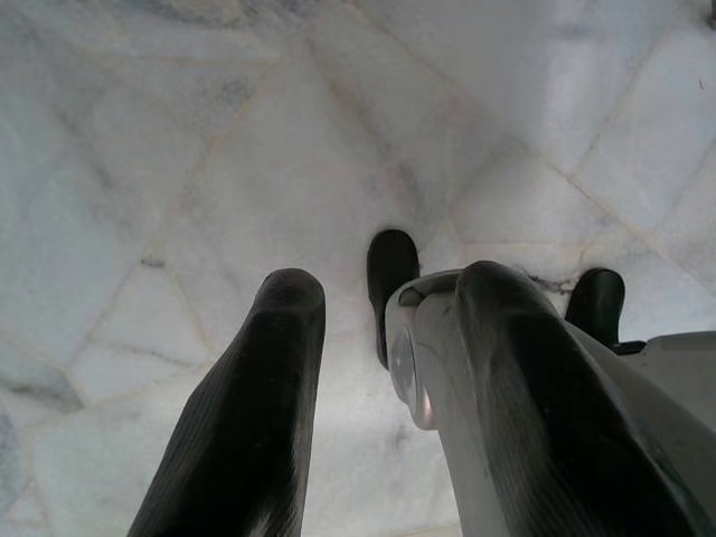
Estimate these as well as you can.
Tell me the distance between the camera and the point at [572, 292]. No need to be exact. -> 64cm
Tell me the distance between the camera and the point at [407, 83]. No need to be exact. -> 60cm
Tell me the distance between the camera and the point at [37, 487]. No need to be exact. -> 64cm
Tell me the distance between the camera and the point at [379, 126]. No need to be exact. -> 60cm
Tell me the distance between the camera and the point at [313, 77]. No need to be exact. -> 59cm
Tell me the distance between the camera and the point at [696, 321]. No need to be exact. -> 65cm
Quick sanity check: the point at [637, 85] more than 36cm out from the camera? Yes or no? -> yes
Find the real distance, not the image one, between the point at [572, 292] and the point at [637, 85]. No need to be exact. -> 30cm
